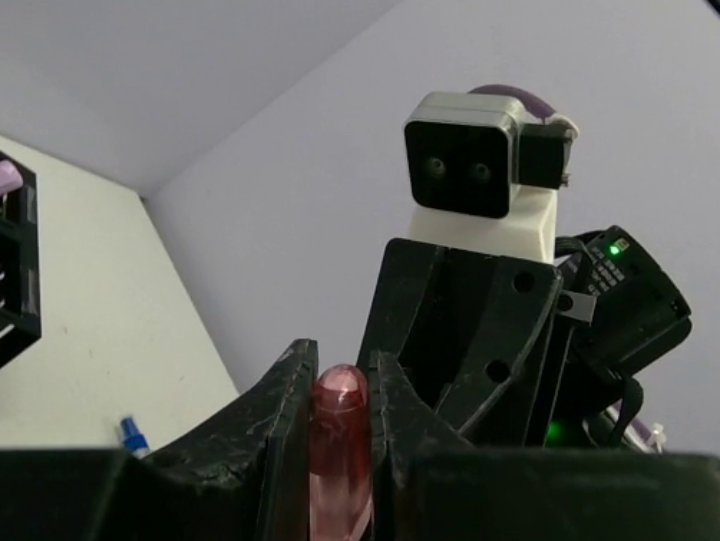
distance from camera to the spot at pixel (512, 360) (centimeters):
18
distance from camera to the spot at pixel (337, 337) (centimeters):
87
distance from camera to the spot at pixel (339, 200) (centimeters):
90
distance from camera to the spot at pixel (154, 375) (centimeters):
70
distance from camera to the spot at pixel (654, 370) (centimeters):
71
